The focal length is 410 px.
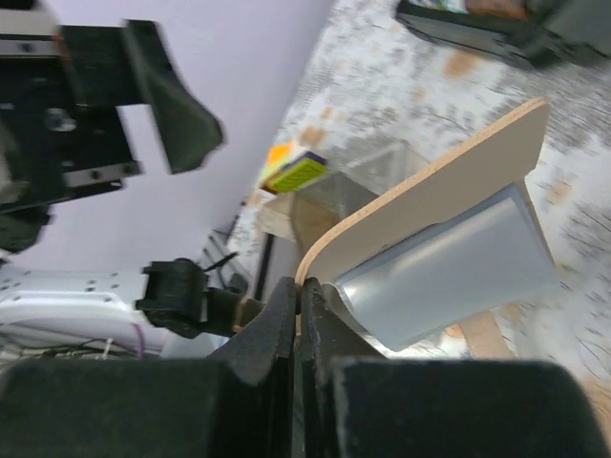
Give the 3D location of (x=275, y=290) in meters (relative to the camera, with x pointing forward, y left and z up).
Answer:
(0.126, 0.009, -0.019)

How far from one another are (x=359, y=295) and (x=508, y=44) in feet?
0.79

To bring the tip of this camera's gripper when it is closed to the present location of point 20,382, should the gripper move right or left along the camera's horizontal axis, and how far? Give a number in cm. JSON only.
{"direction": "left", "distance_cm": 2.1}

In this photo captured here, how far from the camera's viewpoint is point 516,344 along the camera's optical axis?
0.27 m

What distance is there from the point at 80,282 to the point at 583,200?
51.7 cm

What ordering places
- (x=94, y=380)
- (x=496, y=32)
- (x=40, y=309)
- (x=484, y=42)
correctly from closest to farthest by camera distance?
(x=94, y=380) → (x=496, y=32) → (x=484, y=42) → (x=40, y=309)

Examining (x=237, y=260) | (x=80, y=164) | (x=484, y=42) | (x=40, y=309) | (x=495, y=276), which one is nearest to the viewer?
(x=495, y=276)

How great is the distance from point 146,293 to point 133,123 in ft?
1.26

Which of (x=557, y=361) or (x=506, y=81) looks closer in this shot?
(x=557, y=361)

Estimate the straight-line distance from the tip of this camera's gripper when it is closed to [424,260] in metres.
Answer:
0.05

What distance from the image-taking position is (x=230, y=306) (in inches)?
21.69

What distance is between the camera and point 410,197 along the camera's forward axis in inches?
5.06

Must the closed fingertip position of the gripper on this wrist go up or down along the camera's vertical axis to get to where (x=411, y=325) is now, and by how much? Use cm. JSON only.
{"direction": "down", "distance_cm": 2.2}

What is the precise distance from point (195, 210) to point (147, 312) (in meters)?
0.38

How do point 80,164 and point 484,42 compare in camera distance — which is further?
point 484,42

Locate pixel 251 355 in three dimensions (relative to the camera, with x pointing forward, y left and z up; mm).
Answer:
(78, 10, -24)

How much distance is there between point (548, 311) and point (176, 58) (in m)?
0.71

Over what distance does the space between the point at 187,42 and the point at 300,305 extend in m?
0.75

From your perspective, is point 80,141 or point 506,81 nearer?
point 80,141

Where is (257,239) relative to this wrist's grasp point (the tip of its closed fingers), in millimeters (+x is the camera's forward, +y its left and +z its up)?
(517, 76, 4)

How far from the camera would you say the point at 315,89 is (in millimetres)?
669

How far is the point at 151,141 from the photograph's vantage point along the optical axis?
762mm

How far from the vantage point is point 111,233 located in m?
0.78

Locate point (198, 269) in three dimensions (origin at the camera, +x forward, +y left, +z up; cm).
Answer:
(52.8, 13.8, -5.2)

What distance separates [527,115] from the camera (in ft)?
0.38

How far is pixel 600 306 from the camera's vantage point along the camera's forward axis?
0.24m

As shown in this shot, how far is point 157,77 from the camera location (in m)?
0.24
